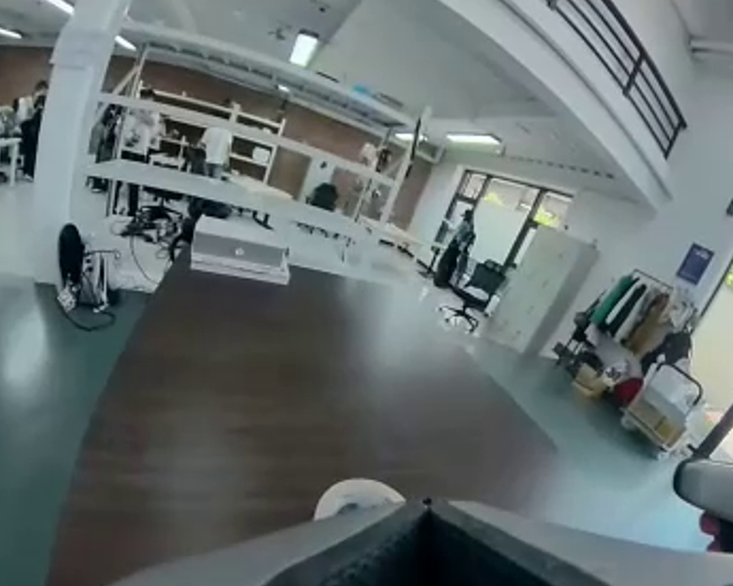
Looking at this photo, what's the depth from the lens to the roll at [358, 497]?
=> around 310 mm
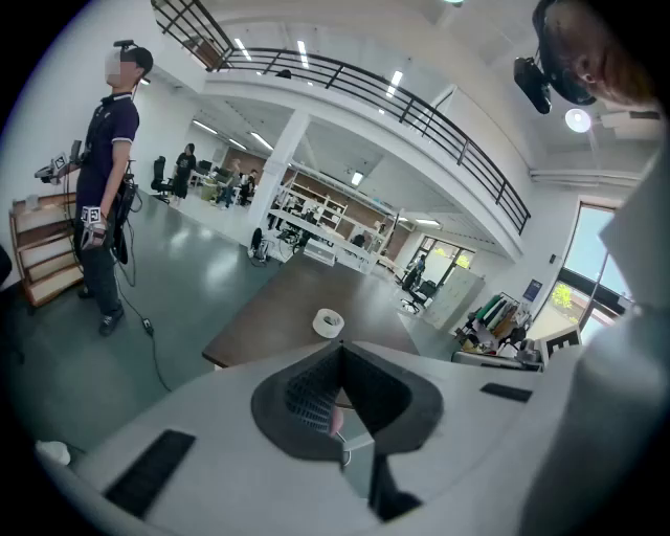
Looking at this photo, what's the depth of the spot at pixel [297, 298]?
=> around 689 mm
